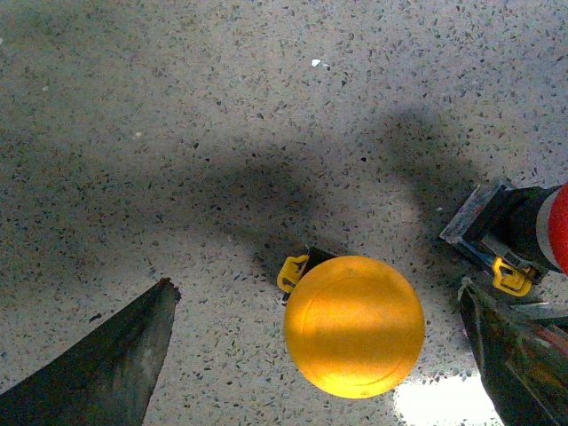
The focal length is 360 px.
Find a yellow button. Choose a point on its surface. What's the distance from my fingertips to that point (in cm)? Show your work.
Where the fingertips would meet: at (314, 292), depth ≈ 10.2 cm
Yellow button: at (354, 325), depth ≈ 9.3 cm
Forward = object depth − fingertip depth = 9.3 − 10.2 = -0.9 cm
Right of the fingertips ≈ 1.0 cm
Down from the fingertips ≈ 0.7 cm
Straight-line distance = √(forward² + right² + down²) = √((-0.9)² + 1.0² + 0.7²) = 1.5 cm
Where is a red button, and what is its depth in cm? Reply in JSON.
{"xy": [558, 225], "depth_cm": 9.5}
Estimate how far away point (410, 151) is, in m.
0.17
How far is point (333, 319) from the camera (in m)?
0.09
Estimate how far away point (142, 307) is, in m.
0.08
